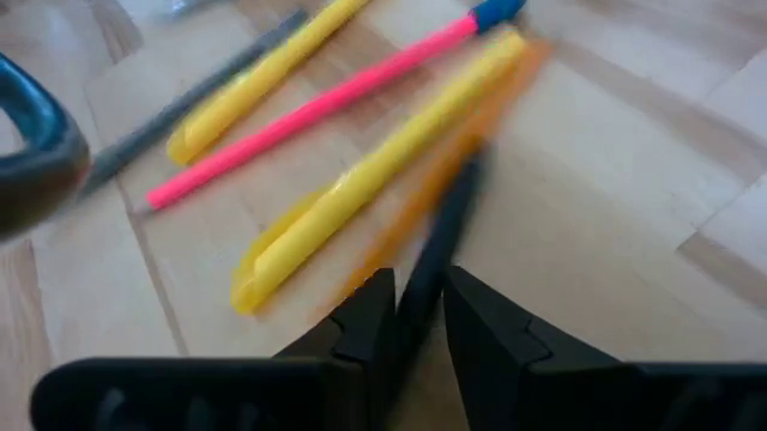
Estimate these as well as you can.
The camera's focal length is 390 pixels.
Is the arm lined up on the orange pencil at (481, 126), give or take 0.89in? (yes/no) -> No
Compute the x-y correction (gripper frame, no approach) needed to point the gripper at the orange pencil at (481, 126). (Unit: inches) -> Go 0.9in to the right and 1.6in up.
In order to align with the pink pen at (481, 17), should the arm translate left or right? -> Easy: right.
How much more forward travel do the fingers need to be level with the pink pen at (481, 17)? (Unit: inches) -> The pink pen at (481, 17) is 2.8in ahead.
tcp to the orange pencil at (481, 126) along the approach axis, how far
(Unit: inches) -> 1.7in along the approach axis.
